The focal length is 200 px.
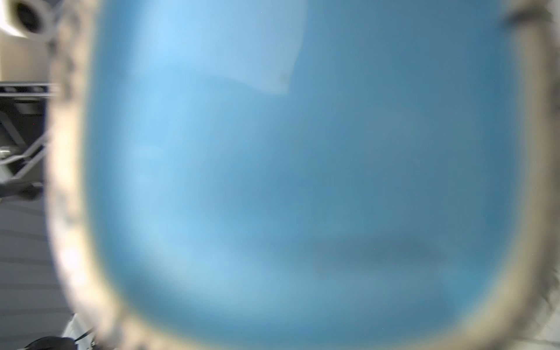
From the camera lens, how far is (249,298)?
8.0 cm

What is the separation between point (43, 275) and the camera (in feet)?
1.719

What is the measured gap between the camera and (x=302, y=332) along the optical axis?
6.9 centimetres

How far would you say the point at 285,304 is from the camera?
7.1 cm

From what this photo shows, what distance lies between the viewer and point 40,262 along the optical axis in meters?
0.519

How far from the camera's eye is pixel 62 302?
0.554 meters

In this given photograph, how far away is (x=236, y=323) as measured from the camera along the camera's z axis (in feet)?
0.248

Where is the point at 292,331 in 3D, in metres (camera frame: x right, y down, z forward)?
(0.007, 0.046, 0.061)

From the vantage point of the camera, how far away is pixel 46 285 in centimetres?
52.9

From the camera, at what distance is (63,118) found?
0.126m
